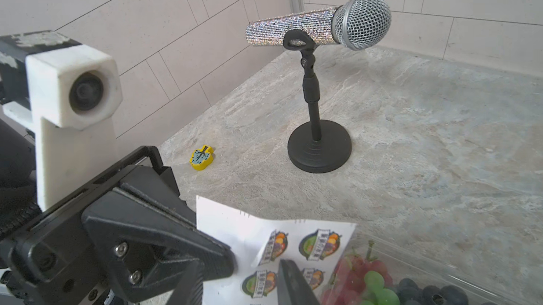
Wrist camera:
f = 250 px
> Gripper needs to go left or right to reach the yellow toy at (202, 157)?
Left
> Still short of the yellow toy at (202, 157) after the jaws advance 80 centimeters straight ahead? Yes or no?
No
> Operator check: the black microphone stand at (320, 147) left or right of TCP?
Right
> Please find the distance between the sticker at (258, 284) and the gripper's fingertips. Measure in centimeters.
Approximately 4 centimeters
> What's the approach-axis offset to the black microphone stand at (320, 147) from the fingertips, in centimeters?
Approximately 33 centimeters
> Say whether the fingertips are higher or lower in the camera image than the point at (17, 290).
Higher
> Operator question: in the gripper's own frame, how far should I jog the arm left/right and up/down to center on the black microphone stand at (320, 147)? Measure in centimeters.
Right 14 centimeters, down 14 centimeters
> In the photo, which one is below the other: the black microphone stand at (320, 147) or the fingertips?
The fingertips
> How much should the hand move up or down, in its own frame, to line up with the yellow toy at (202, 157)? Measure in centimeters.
Down 20 centimeters
